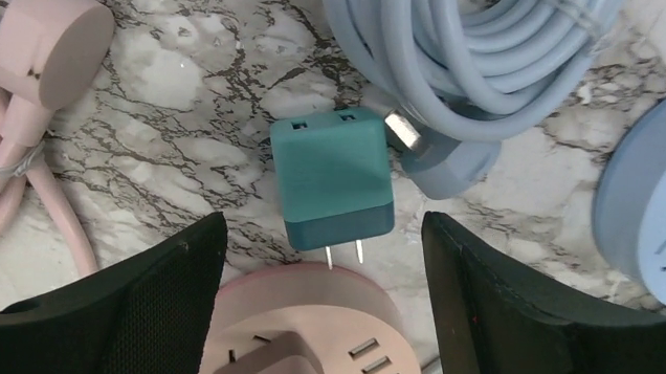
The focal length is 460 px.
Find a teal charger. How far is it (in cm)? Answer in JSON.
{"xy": [328, 146], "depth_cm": 15.6}
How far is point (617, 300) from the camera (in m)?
0.247
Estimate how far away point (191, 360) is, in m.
0.112
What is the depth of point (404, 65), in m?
0.115
